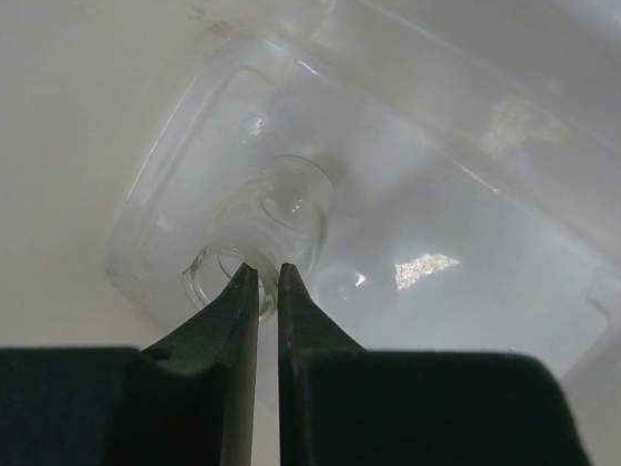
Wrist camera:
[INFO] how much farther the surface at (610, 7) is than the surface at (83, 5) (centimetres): 6.2
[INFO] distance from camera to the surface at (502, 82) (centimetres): 21.3
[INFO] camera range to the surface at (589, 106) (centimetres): 21.1
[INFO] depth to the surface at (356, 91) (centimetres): 22.2
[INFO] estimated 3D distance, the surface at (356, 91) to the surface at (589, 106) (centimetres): 11.1
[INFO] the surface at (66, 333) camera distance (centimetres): 22.9
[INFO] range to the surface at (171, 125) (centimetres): 24.0
